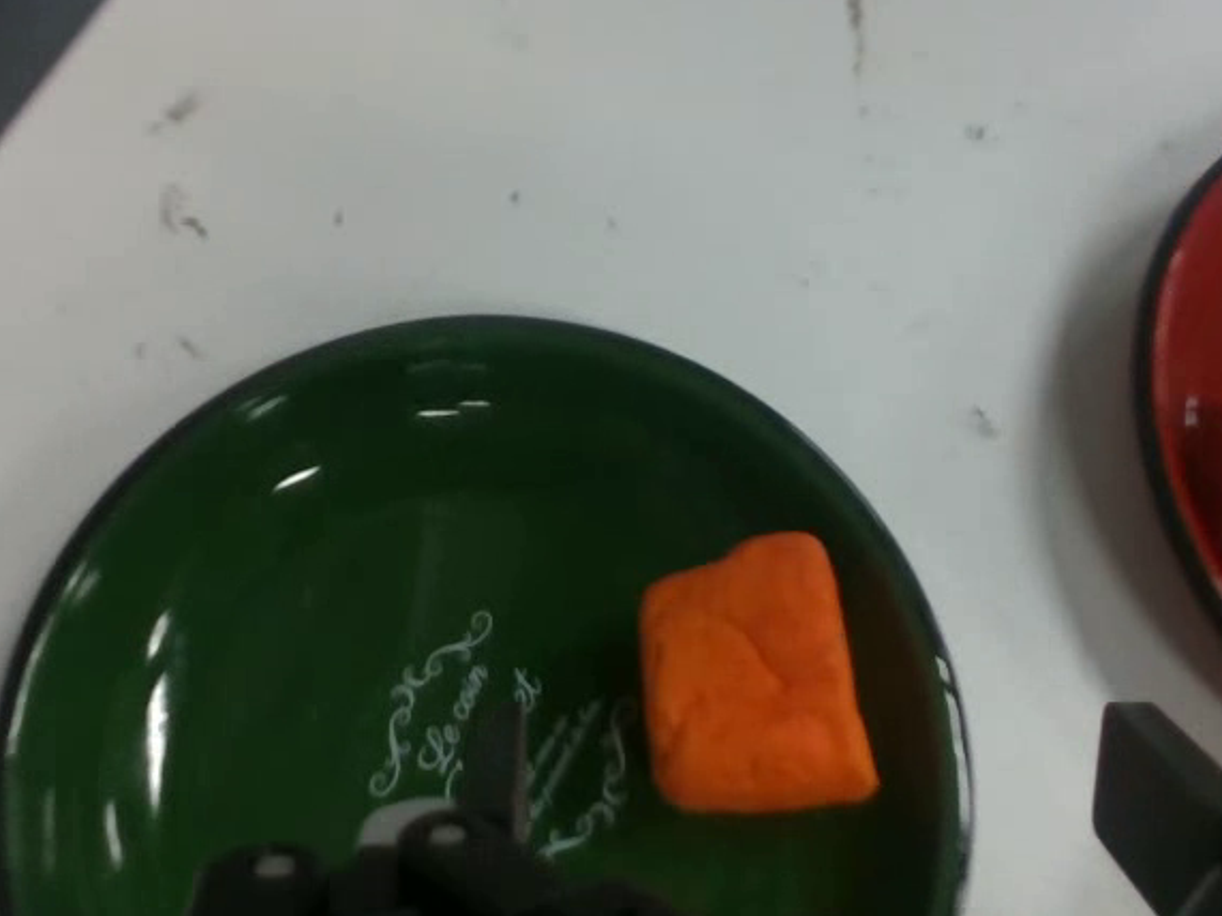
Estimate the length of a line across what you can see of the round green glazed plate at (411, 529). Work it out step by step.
True span ≈ 22.1 cm
Edges: (8, 690), (927, 607)
Span in the image = √((927 − 8)² + (690 − 607)²) = 923 px
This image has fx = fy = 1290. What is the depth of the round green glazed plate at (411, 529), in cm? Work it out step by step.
Distance = focal length × true span ÷ span in the image = 1290 × 22.1 ÷ 923 = 30.9 cm
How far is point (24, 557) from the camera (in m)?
0.337
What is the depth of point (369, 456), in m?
0.343
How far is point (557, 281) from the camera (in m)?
0.380
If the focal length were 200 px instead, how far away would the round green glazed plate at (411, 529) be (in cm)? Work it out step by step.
Distance = focal length × true span ÷ span in the image = 200 × 22.1 ÷ 923 = 4.8 cm
